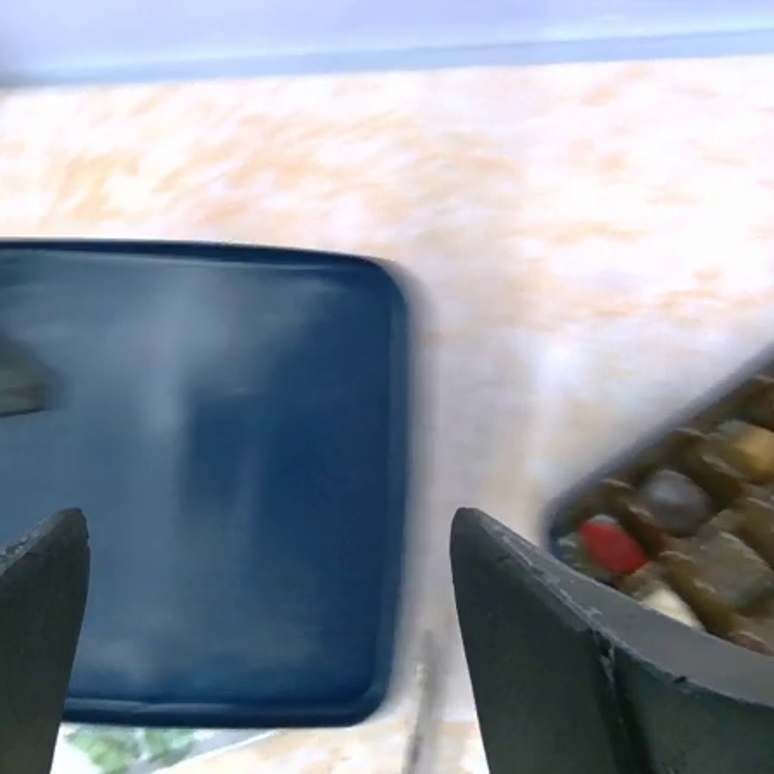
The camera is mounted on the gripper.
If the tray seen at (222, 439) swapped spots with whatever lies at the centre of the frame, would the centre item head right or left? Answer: Left
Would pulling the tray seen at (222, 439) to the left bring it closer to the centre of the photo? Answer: No
